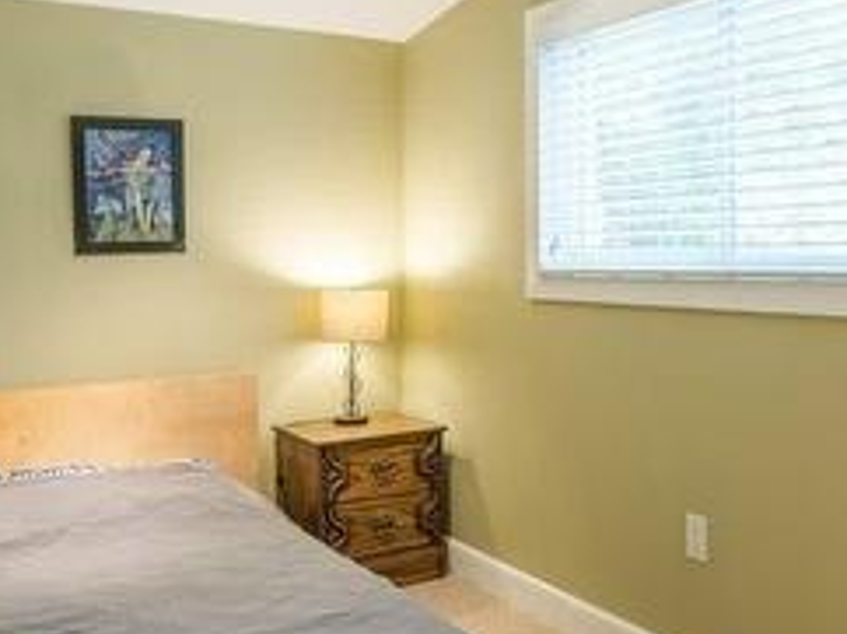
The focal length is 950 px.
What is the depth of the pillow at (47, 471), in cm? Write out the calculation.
Edge pixels: (5, 475), (101, 468)
True size ≈ 31.3 cm
Size in pixels = √((101 - 5)² + (475 - 468)²) = 96 px
Distance from the camera = focal length × true size / size in pixels = 950 × 31.3 / 96 = 309.7 cm
